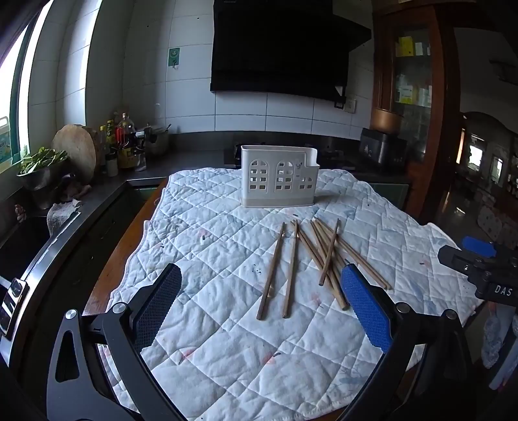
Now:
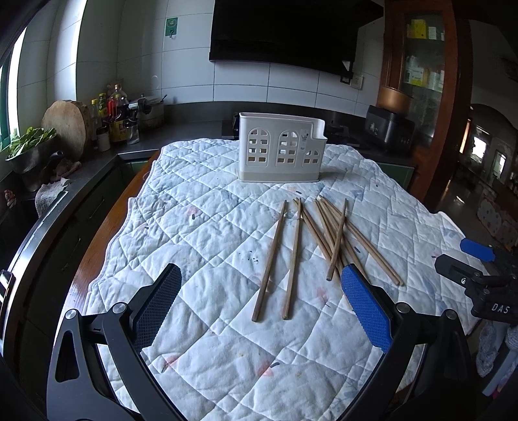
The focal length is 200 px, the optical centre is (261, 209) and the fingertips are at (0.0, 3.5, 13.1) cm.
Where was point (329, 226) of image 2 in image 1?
[322, 242]
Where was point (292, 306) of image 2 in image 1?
[290, 307]
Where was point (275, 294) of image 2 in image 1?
[276, 298]
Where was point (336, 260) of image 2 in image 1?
[327, 269]
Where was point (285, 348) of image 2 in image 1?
[285, 341]
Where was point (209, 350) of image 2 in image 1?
[221, 344]
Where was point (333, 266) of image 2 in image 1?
[324, 274]
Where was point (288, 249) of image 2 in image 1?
[286, 262]
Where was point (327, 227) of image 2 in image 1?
[320, 244]
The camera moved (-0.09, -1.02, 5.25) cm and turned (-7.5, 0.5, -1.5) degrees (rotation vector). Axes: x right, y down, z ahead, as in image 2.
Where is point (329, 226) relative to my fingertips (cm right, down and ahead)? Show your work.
In image 1: (322, 242)
Lens distortion: small
Without the rotation = (322, 242) rotated by (7.5, -0.5, 1.5) degrees = (319, 217)
Disparity in x = 319 - 329 = -10 px
Pixels from centre = 319 - 261 = 58 px
Depth = (focal length * move right - pixels from centre * move ahead) / disparity = (200 * (-0.09) - 58 * 5.25) / (-10) = (-18 - 304.5) / (-10) = -322.5 / (-10) = 32.2 cm
Right of the camera: about 11.4 cm
Down from the camera: about 2.8 cm
Offset = (right, down, depth) - fingertips = (11.4, 2.8, 32.2) - (0.0, 3.5, 13.1) = (11.4, -0.7, 19.1) cm
If I closed now, would that point be between the fingertips? no
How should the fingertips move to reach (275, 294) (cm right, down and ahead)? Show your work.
In image 1: (276, 298)
Lens distortion: too large to triangulate
Depth: about 21.8 cm
Right of the camera: about 1.6 cm
Down from the camera: about 9.9 cm
Offset = (right, down, depth) - fingertips = (1.6, 9.9, 21.8) - (0.0, 3.5, 13.1) = (1.6, 6.4, 8.7) cm
If I closed now, would that point be between the fingertips? no
